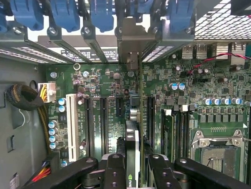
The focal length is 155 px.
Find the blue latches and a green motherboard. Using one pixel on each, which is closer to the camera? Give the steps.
Blue latches: pixel (101, 14), depth ≈ 7.9 cm
Green motherboard: pixel (105, 82), depth ≈ 20.3 cm
Depths: 7.9 < 20.3
Closer: blue latches
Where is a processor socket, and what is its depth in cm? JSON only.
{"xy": [219, 151], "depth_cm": 21.3}
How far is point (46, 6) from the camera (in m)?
0.084
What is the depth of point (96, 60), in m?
0.185
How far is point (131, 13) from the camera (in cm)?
8.9
